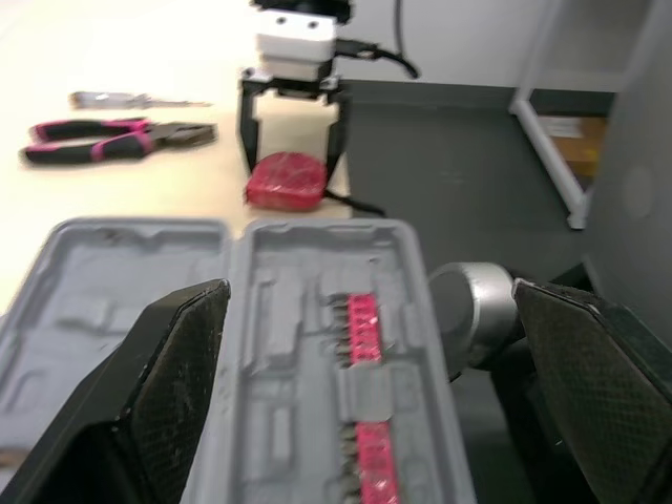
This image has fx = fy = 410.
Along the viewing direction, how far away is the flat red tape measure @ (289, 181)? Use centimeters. 31.9 centimeters.
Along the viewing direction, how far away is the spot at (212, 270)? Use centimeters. 26.1 centimeters.
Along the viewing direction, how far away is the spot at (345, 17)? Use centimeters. 28.6 centimeters.
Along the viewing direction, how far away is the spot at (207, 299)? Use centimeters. 8.6 centimeters.
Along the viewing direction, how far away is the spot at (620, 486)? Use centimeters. 6.6 centimeters.
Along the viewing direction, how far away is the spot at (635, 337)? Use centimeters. 6.7 centimeters.
